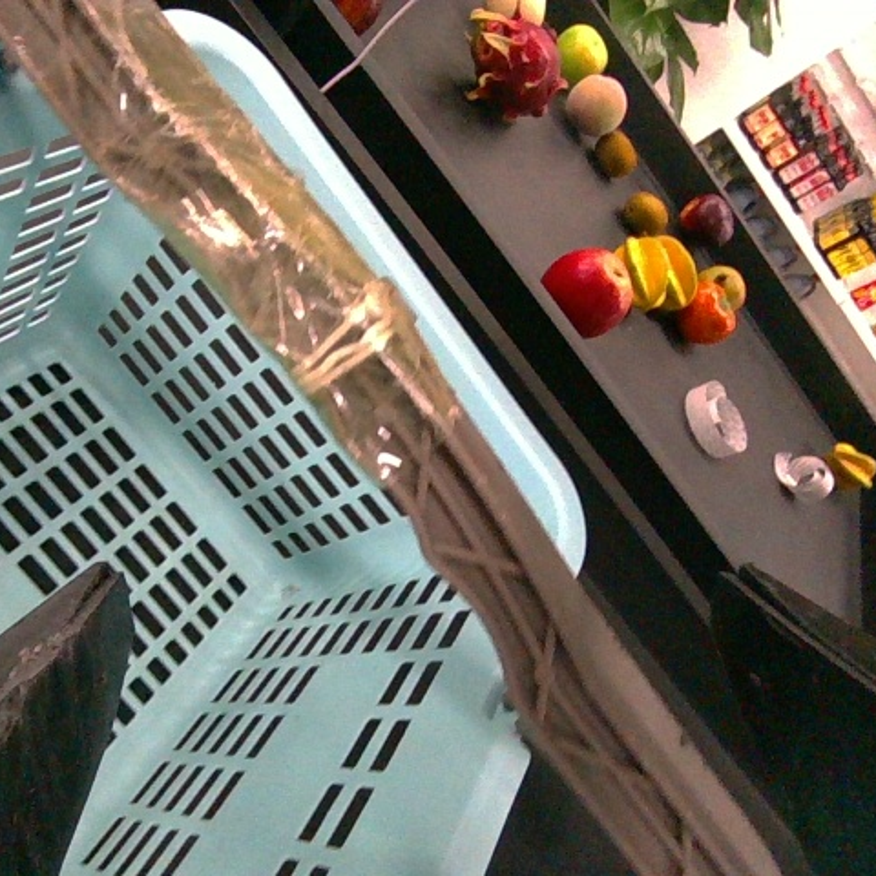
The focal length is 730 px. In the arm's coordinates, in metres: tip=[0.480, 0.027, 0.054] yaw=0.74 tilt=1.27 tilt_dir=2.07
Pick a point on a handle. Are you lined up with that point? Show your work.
Handle: pixel (311, 311)
Spot straight below the gripper: (420, 580)
Gap right in the image ~ -0.029 m
Gap up in the image ~ 0.023 m
Image right, in the arm's axes = (cos(yaw), sin(yaw)) = (cos(0.74), sin(0.74)) = (0.738, 0.674)
Image up, in the arm's axes = (-sin(yaw), cos(yaw)) = (-0.674, 0.738)
Move = gap right * image right + gap up * image up = -0.029 * (0.738, 0.674) + 0.023 * (-0.674, 0.738) = (-0.037, -0.003) m
Target = tip + move = (0.480, 0.027) + (-0.037, -0.003) = (0.443, 0.024) m
Length of the move = sqrt((-0.037)**2 + (-0.003)**2) = 0.037 m
Lined up (within 0.02 m)? 0.037 >= 0.02, so no
